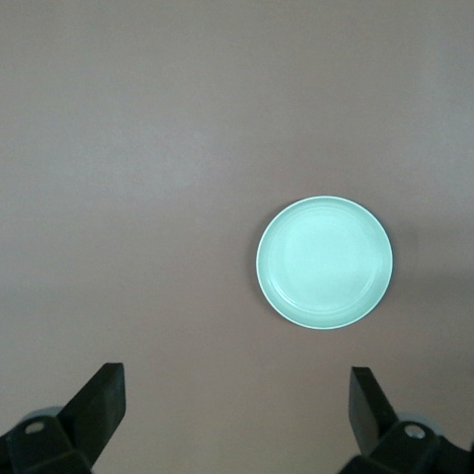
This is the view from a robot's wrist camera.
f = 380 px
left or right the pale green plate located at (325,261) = Right
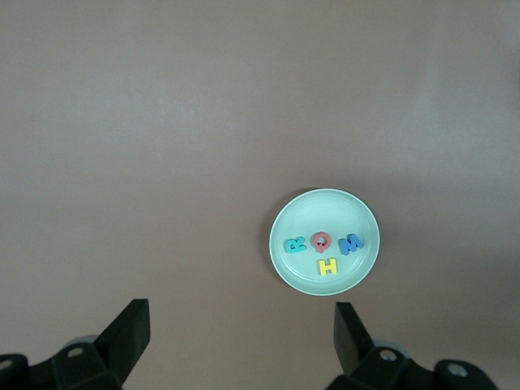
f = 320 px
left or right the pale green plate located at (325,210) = Right
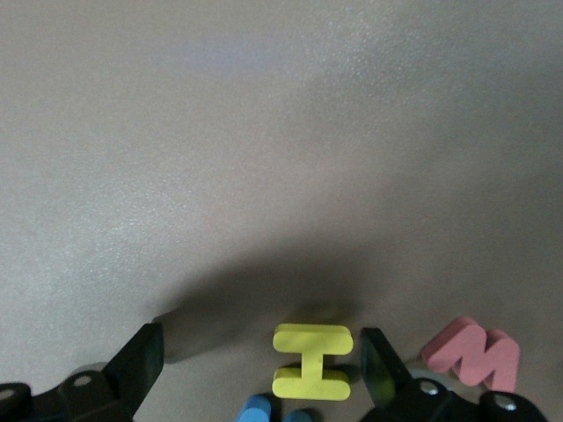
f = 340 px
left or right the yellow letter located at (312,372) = Right
